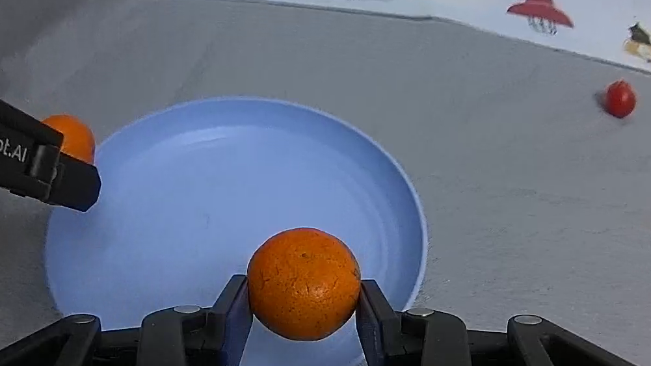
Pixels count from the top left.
To get to the red fruit @ (618, 95), which way along the depth axis does the orange @ (304, 277) move, closer to the camera or farther from it?
A: closer
B: farther
B
Is the orange @ (304, 277) positioned nearer to the camera than the plate @ (199, 181), or farther away from it? Select closer or farther.
A: closer
B: farther
A
With the red fruit @ (618, 95) as the goal, is the required motion of the plate @ (199, 181) to the left or to the right in the image?
A: right
B: left
A
Taking the orange @ (304, 277) as reference, does the plate @ (199, 181) lie to the right or left of it in the picture?
A: left
B: right
A
